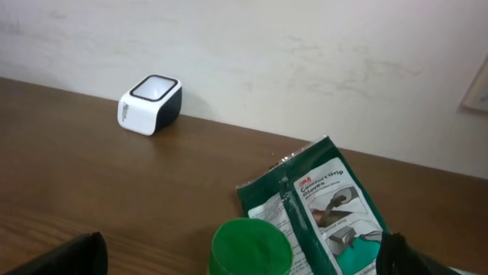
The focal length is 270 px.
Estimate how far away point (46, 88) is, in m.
0.673
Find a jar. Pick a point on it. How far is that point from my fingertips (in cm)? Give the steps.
Where the fingertips would meet: at (233, 251), depth ≈ 9.5 cm
Jar: at (250, 260), depth ≈ 20.5 cm
Ahead = object depth − fingertip depth = 20.5 − 9.5 = 11.0 cm
Right of the fingertips ≈ 1.2 cm
Down from the fingertips ≈ 4.7 cm
Total distance = √(ahead² + right² + down²) = √(11.0² + 1.2² + 4.7²) = 12.0 cm
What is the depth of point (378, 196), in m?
0.461
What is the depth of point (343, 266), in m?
0.222
